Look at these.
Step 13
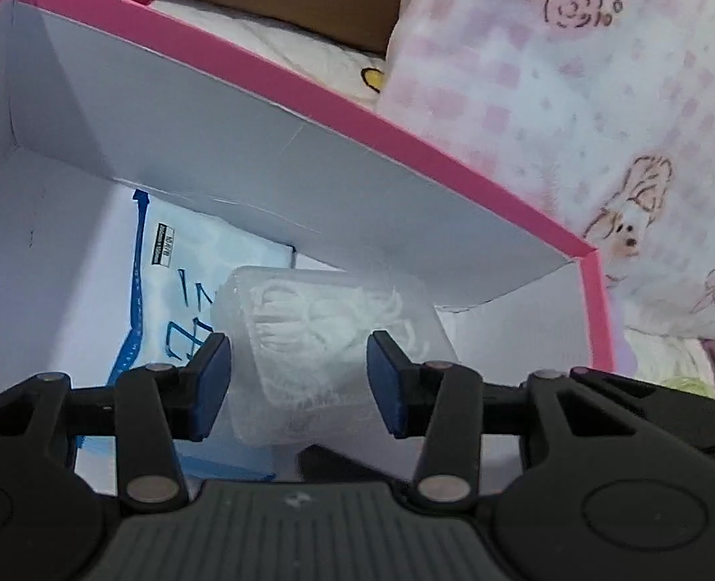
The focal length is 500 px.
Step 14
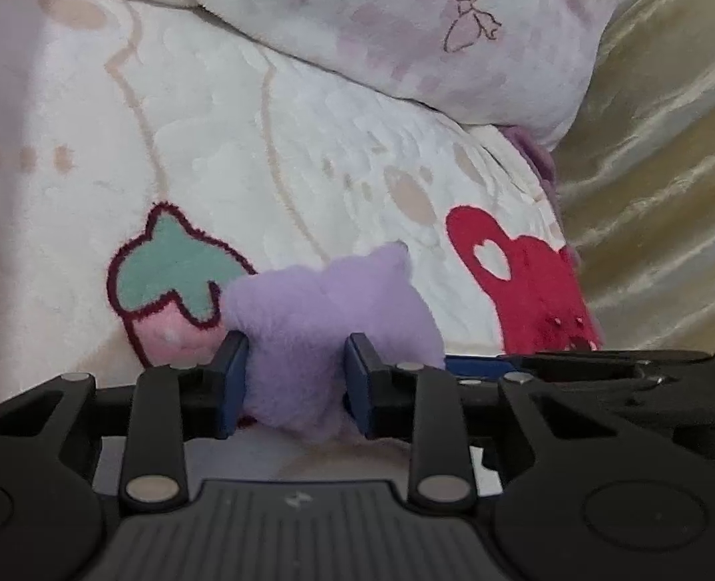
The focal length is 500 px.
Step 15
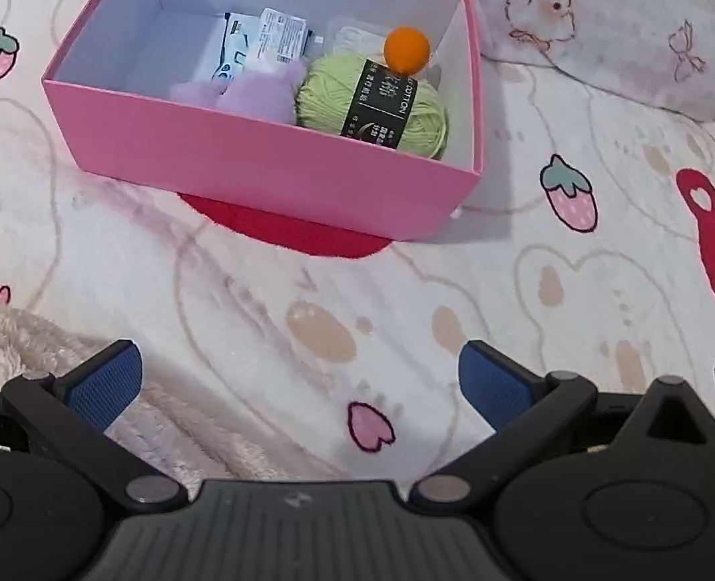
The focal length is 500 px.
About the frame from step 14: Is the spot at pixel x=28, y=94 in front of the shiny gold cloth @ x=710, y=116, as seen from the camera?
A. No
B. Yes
B
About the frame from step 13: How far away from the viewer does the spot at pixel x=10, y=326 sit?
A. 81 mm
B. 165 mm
B
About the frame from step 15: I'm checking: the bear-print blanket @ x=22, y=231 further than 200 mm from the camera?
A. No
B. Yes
B
